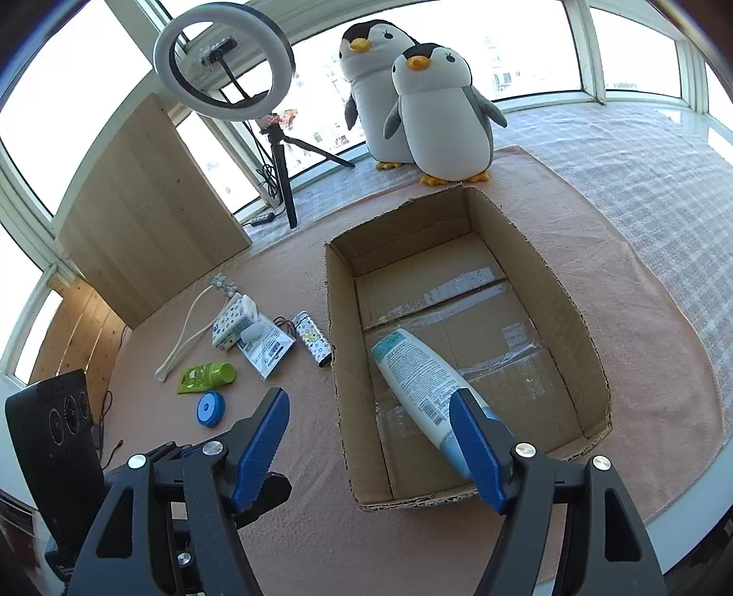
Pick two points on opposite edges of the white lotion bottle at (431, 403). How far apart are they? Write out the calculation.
True size ≈ 4.7 cm
Edge pixels: (413, 420), (462, 377)
Apparent size = √((462 − 413)² + (420 − 377)²) = 65 px
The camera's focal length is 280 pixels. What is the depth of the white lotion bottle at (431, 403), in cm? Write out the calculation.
Distance from the camera = focal length × true size / apparent size = 280 × 4.7 / 65 = 20.2 cm
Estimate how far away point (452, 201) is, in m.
0.272
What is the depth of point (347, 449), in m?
0.167
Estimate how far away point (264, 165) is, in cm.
48.7
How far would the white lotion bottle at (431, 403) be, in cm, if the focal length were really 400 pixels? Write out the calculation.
Distance from the camera = focal length × true size / apparent size = 400 × 4.7 / 65 = 28.9 cm
